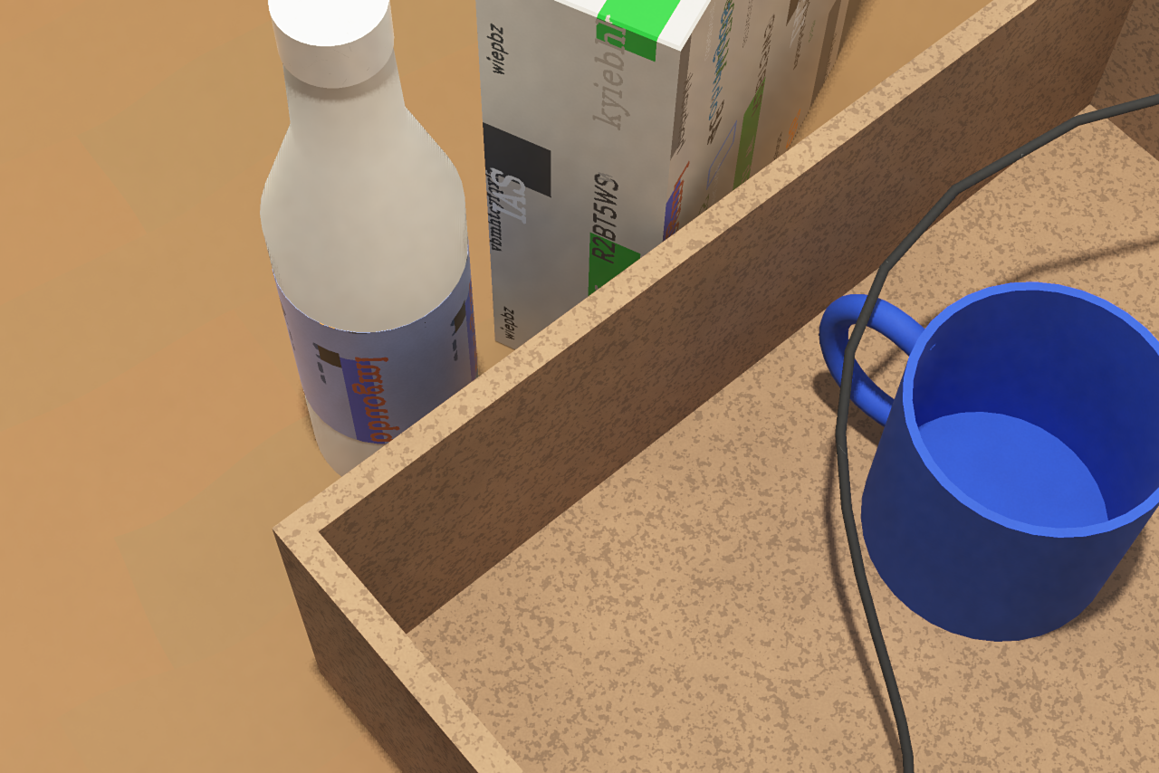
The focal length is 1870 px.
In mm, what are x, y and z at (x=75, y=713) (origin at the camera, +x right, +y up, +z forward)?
(-166, -108, 617)

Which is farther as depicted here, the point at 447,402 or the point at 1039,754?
the point at 1039,754

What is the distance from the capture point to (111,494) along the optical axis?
0.65 meters

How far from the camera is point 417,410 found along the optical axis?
60.4 cm

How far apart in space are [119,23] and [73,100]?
4.1cm

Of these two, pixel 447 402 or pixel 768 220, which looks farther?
pixel 768 220

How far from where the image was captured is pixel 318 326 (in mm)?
557

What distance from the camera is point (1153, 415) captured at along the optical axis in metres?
0.59

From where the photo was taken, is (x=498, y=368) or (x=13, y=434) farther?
(x=13, y=434)

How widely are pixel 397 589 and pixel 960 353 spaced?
201 millimetres

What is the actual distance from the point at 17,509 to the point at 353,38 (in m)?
0.27

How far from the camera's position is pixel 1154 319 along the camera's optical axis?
2.260ft

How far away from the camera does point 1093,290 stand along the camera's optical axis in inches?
27.33

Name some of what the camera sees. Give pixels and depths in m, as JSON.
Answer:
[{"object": "mug", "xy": [1014, 442], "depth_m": 0.660}]

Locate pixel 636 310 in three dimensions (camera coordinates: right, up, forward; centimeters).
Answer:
(1.7, 2.3, 56.3)

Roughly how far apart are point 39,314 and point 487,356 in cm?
16.6

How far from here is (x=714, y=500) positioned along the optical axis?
652mm

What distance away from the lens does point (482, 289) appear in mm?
695
